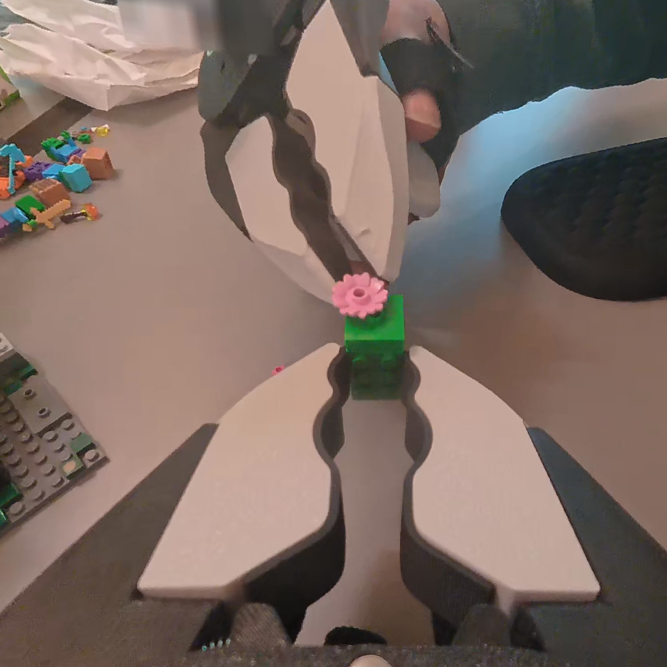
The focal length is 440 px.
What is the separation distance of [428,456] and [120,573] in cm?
5.4

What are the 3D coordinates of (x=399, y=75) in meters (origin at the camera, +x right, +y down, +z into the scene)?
(0.023, -0.082, 0.151)

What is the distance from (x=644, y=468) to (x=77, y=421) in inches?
10.05

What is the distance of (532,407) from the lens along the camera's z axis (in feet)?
0.633

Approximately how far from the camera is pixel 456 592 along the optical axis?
62 mm

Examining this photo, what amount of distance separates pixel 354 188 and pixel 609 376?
0.158 meters

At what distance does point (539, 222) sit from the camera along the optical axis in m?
0.259

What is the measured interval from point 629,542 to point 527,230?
23.3 cm

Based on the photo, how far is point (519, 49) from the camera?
0.708ft

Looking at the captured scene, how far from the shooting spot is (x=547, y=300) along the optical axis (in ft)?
0.778

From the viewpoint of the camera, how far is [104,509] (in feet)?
0.617

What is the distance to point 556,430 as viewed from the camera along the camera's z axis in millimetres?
183

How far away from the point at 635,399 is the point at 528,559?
0.554 feet

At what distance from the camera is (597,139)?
13.74 inches

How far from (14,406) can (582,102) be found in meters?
0.476

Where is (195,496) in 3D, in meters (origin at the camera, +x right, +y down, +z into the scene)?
(-0.023, 0.029, 0.076)

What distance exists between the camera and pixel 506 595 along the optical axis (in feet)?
0.185

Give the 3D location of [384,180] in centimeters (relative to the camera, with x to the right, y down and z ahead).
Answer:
(1.5, -4.1, 12.6)

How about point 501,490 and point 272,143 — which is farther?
point 272,143
